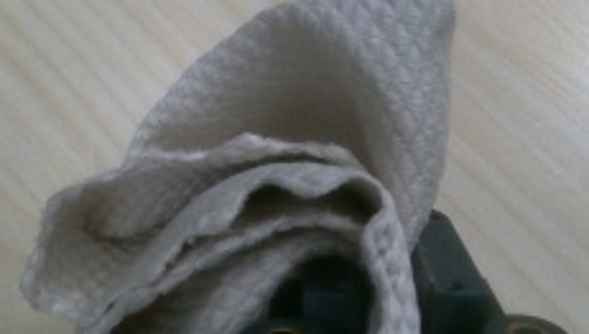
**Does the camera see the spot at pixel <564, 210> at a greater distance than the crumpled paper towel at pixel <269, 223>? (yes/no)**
yes

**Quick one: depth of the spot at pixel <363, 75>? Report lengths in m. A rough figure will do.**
Roughly 0.08 m.

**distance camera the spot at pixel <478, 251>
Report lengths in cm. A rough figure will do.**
That's 15 cm.

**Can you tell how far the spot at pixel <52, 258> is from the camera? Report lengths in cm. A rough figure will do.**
Around 10 cm.

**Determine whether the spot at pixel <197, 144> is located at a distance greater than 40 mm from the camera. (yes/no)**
yes

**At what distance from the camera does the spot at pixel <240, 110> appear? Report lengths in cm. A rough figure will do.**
It's about 9 cm away.

